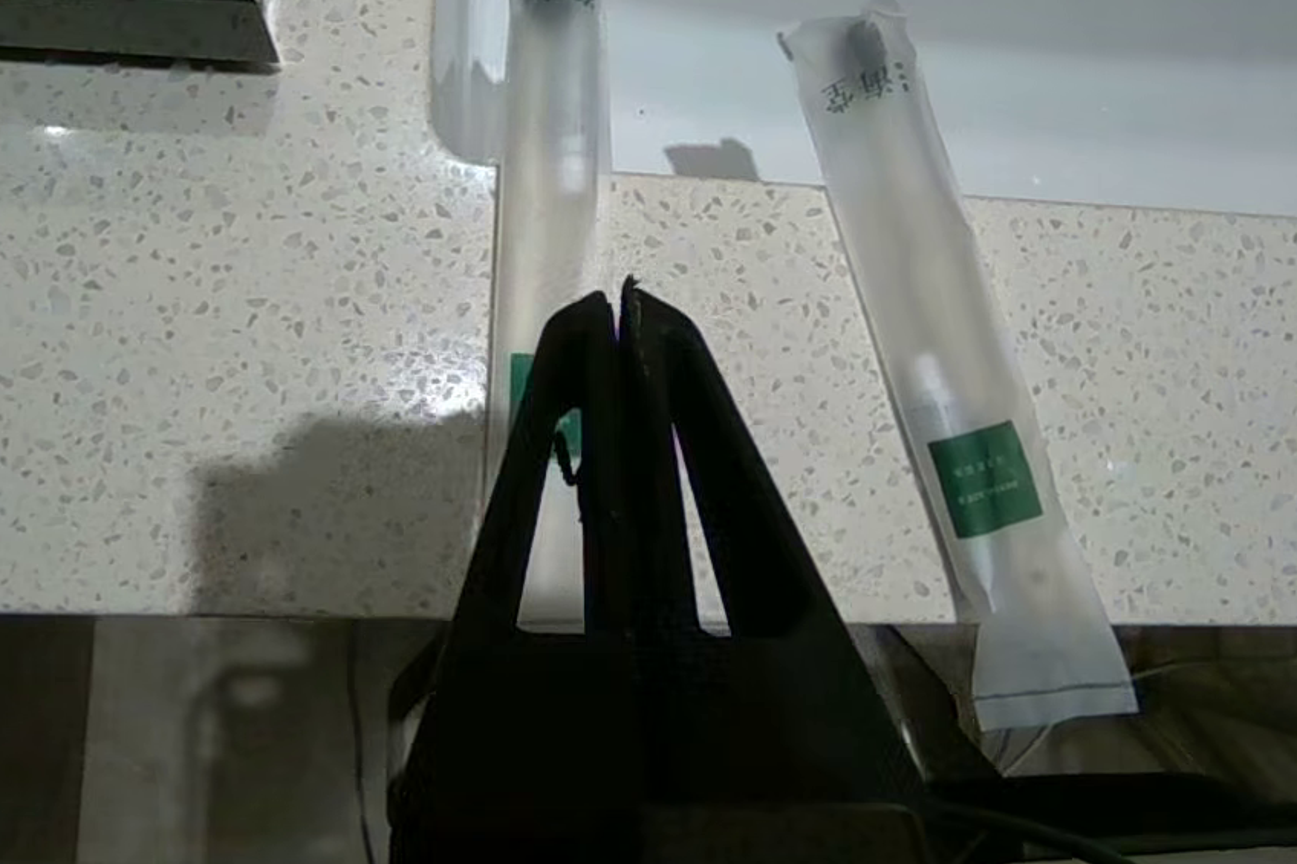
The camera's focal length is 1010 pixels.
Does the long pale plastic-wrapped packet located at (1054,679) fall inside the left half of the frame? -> No.
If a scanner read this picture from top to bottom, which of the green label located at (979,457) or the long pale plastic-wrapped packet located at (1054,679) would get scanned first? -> The green label.
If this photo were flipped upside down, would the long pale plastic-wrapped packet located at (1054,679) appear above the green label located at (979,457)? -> Yes.
